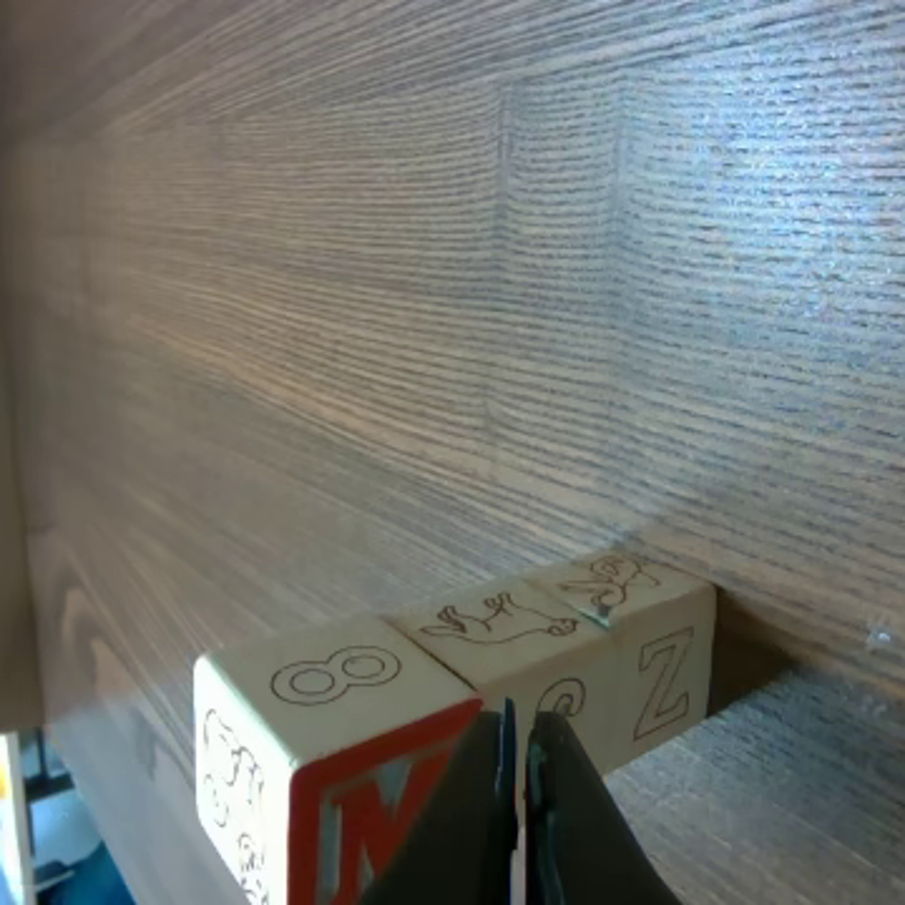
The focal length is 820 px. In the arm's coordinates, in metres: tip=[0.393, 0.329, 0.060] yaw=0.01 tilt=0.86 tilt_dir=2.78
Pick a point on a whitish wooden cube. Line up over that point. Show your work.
Whitish wooden cube: at (335, 715)
Where the gripper would land: (821, 610)
Error right in the picture ≈ -0.024 m
Error up in the picture ≈ -0.002 m
Picture right, in the arm's axes = (cos(yaw), sin(yaw)) = (cos(0.01), sin(0.01)) = (1.000, 0.010)
Picture up, in the arm's axes = (-sin(yaw), cos(yaw)) = (-0.010, 1.000)
Move = error right × picture right + error up × picture up = -0.024 × (1.000, 0.010) + (-0.002) × (-0.010, 1.000) = (-0.024, -0.002) m
Goal = tip + move = (0.393, 0.329) + (-0.024, -0.002) = (0.369, 0.327) m
Length of the move = √((-0.024)² + (-0.002)²) = 0.024 m
Lined up before moving (within 0.02 m)? 0.024 ≥ 0.02, so no
